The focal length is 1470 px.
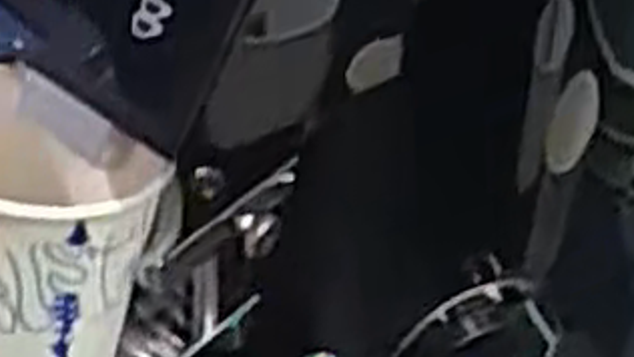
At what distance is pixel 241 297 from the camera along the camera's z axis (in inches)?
17.27

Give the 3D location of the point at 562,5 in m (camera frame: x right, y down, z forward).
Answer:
(0.073, -0.052, 0.444)

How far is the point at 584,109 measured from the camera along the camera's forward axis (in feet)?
1.548

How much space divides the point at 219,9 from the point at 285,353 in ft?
0.534

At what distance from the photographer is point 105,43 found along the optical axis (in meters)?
0.336

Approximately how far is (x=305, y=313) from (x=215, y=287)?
39 millimetres

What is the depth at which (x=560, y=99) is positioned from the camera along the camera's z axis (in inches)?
18.37

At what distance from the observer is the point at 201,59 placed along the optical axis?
325 mm

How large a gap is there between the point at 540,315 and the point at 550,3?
94 mm

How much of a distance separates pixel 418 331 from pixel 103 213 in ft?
0.455

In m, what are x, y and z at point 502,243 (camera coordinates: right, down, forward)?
(0.058, 0.021, 0.472)

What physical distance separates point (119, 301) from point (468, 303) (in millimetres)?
122

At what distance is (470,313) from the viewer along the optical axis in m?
0.453

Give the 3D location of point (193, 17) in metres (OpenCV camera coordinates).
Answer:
(-0.027, -0.036, 0.326)

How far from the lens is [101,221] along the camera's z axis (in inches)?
13.62

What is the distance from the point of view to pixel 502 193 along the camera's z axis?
467 millimetres

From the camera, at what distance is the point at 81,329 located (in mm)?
369
